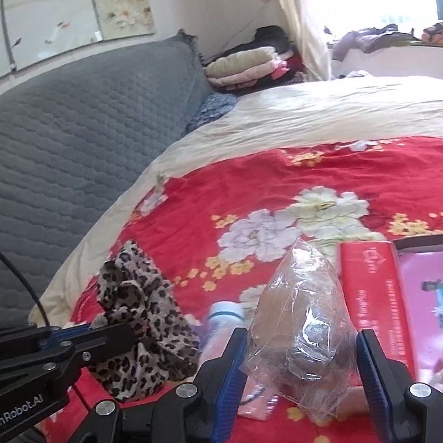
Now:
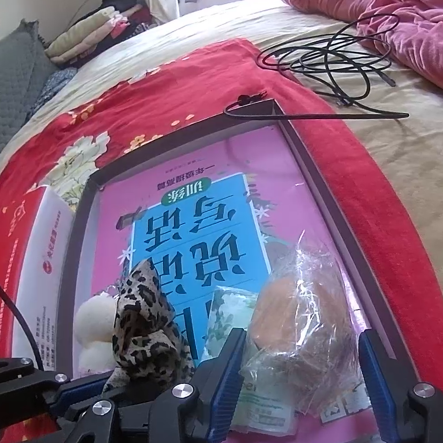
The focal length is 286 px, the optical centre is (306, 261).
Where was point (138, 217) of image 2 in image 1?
[440, 287]
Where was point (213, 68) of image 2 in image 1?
[435, 167]
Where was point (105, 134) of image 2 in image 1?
[352, 194]
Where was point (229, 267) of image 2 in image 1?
out of view
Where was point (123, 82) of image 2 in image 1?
[342, 145]
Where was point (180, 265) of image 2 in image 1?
out of view
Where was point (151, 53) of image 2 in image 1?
[341, 116]
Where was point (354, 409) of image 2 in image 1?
out of view
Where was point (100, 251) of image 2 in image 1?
[411, 302]
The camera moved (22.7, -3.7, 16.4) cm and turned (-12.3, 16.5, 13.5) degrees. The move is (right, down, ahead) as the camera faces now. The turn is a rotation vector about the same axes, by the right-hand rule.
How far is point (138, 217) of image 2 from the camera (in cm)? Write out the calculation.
Match in image 1: (440, 287)
Lens distortion: too large to triangulate
Estimated depth ≈ 23.3 cm
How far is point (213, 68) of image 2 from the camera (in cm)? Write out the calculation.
Match in image 1: (435, 167)
Lens distortion: too large to triangulate
Estimated depth ≈ 41.7 cm
